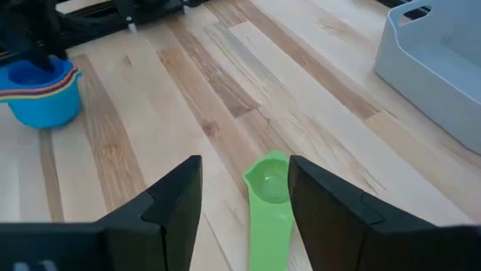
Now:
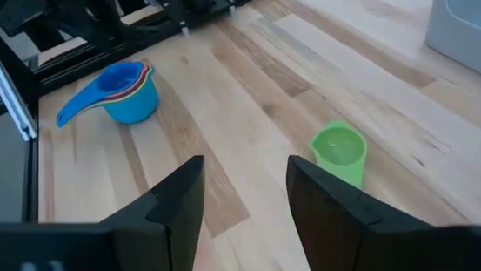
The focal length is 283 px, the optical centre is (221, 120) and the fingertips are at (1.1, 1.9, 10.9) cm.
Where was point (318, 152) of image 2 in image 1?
[251, 185]
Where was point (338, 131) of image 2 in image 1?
[276, 163]
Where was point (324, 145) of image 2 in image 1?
[260, 178]
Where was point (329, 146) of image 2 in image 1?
[264, 179]
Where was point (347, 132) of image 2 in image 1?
[284, 165]
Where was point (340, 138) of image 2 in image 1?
[276, 172]
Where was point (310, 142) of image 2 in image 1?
[246, 172]
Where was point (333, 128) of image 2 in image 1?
[272, 159]
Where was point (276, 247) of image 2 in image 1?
out of view
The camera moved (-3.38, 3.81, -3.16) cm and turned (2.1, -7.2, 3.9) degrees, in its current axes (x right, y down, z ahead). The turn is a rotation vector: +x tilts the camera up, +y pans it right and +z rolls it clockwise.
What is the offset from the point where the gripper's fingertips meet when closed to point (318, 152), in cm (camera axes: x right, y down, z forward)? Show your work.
Match in image 1: (251, 185)
Lens distortion: small
With the camera's turn undone = (251, 185) rotated by (-2.1, 7.2, -3.9) degrees = (293, 194)
Shift in y = 194 - 152 = 42 px
Pixels from centre = 194 - 120 = 74 px
Depth = (focal length · move down - pixels from centre · move ahead) / shift = (283 · 3.81 - 74 · (-3.16)) / 42 = (1078.23 - (-233.84)) / 42 = 1312.07 / 42 = 31.2 cm
Right of the camera = (x - centre x) · depth / focal length = (318 - 221) · 31.2 / 283 = 10.7 cm
Down from the camera = (y - centre y) · depth / focal length = (152 - 120) · 31.2 / 283 = 3.5 cm
Offset = (right, down, depth) - fingertips = (10.7, 3.5, 31.2) - (1.1, 1.9, 10.9) = (9.6, 1.6, 20.3) cm
Would the fingertips close on that exact spot? no
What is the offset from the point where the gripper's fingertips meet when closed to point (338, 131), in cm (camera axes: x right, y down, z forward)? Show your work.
Match in image 1: (276, 163)
Lens distortion: small
With the camera's turn undone = (276, 163) rotated by (-2.1, 7.2, -3.9) degrees = (318, 170)
Shift in y = 170 - 131 = 39 px
Pixels from centre = 170 - 120 = 50 px
Depth = (focal length · move down - pixels from centre · move ahead) / shift = (283 · 3.81 - 50 · (-3.16)) / 39 = (1078.23 - (-158)) / 39 = 1236.23 / 39 = 31.7 cm
Right of the camera = (x - centre x) · depth / focal length = (338 - 221) · 31.7 / 283 = 13.1 cm
Down from the camera = (y - centre y) · depth / focal length = (131 - 120) · 31.7 / 283 = 1.2 cm
Offset = (right, down, depth) - fingertips = (13.1, 1.2, 31.7) - (1.1, 1.9, 10.9) = (12.0, -0.7, 20.8) cm
Would the fingertips close on that exact spot? no
